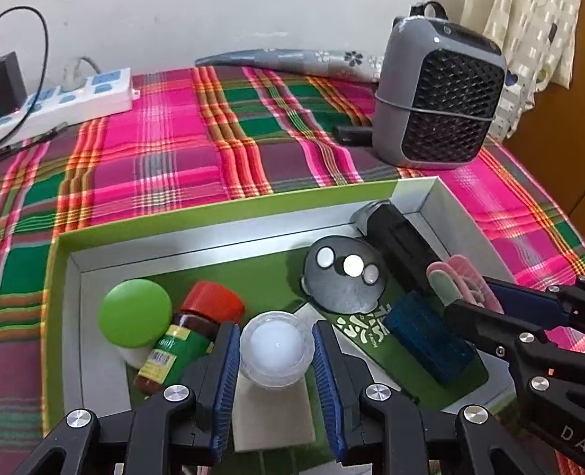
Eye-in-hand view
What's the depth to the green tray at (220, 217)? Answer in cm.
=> 17.0 cm
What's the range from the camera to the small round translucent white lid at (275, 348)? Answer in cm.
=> 10.9 cm
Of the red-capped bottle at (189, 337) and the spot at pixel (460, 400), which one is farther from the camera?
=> the spot at pixel (460, 400)
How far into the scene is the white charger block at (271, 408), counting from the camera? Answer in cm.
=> 11.6 cm
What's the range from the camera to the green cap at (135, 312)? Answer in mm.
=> 122 mm
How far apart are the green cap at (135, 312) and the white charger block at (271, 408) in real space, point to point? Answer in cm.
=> 6.8 cm
